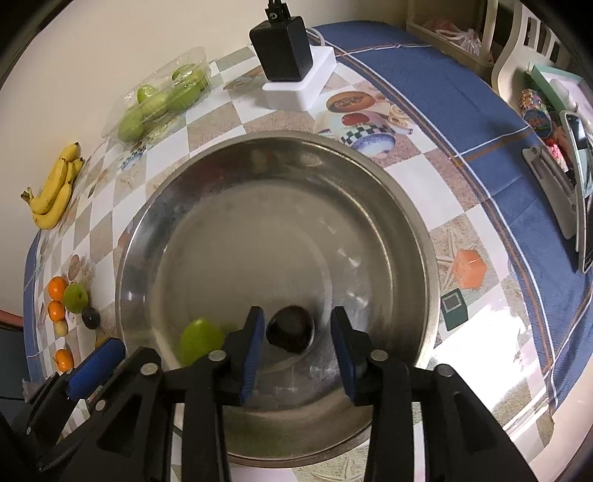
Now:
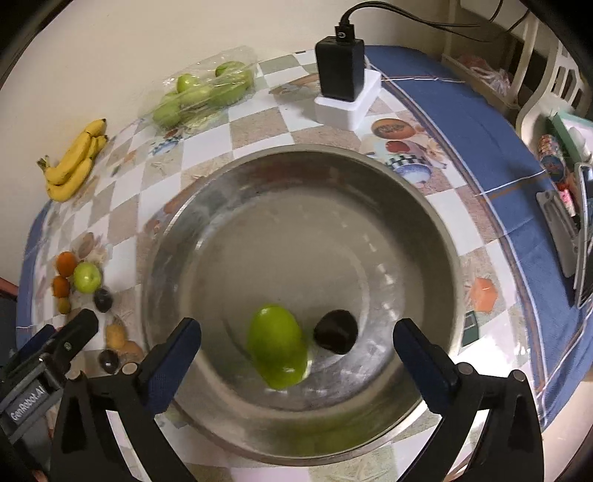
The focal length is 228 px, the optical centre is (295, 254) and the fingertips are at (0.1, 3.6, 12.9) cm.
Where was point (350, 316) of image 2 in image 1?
[303, 310]
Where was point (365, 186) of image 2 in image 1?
[315, 165]
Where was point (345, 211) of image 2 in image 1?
[299, 196]
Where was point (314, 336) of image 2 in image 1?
[266, 335]
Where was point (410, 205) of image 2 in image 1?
[363, 178]
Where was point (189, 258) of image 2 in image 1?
[154, 266]
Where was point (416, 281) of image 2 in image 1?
[382, 262]
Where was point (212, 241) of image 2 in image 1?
[174, 246]
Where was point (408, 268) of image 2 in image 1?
[373, 248]
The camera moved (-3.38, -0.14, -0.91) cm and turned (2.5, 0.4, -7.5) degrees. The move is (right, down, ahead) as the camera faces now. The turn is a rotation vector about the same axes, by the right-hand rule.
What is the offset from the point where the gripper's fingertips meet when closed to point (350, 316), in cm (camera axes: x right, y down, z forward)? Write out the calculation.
Match in image 1: (303, 310)
Lens distortion: small
Without the rotation = (303, 310) rotated by (-2.5, -0.4, 7.5) degrees = (293, 321)
Disparity in x = 293 - 350 = -57 px
Pixels from centre = 293 - 295 = -2 px
Depth = (focal length × move right - pixels from centre × move ahead) / disparity = (228 × (-3.38) - (-2) × (-0.91)) / (-57) = (-770.64 - 1.82) / (-57) = -772.46 / (-57) = 13.6 cm
Right of the camera ≈ 3.5 cm
Down from the camera ≈ 3.8 cm
Offset = (right, down, depth) - fingertips = (3.5, 3.8, 13.6) - (0.1, 3.6, 12.9) = (3.4, 0.2, 0.7) cm
Between the fingers? maybe
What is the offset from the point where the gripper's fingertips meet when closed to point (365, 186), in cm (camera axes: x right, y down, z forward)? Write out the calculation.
Match in image 1: (315, 165)
Lens distortion: too large to triangulate
Depth ≈ 16.8 cm
Right of the camera ≈ 5.6 cm
Down from the camera ≈ -5.4 cm
Offset = (right, down, depth) - fingertips = (5.6, -5.4, 16.8) - (0.1, 3.6, 12.9) = (5.5, -9.0, 3.9) cm
Between the fingers? no
